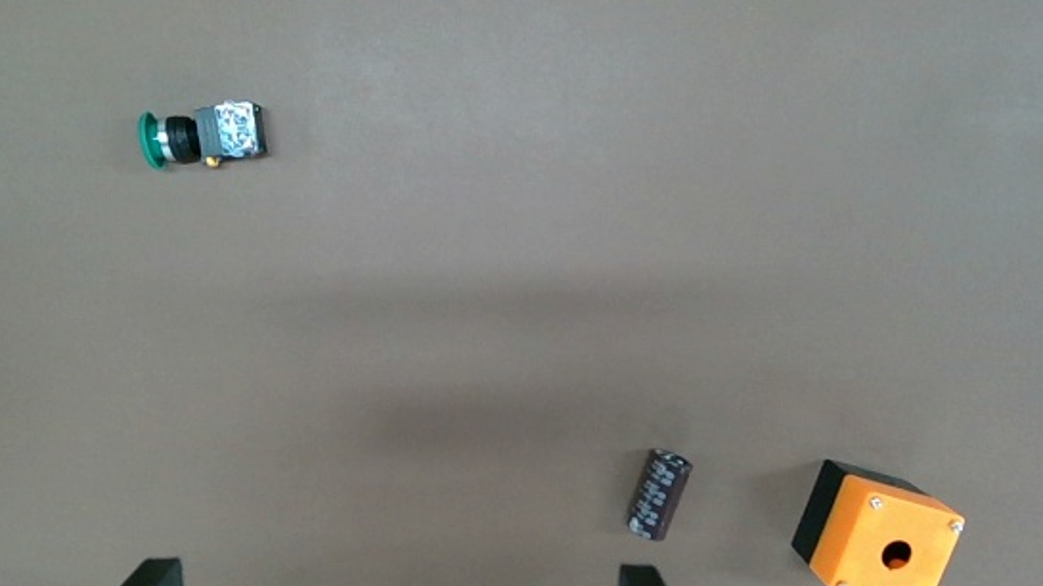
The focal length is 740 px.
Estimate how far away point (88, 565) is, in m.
0.580
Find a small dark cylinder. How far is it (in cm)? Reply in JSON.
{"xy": [661, 491], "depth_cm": 53.8}
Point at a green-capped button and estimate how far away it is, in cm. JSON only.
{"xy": [198, 136], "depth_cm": 49.9}
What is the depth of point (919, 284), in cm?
53.5
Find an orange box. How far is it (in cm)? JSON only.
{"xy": [881, 539], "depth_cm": 50.5}
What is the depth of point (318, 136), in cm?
52.2
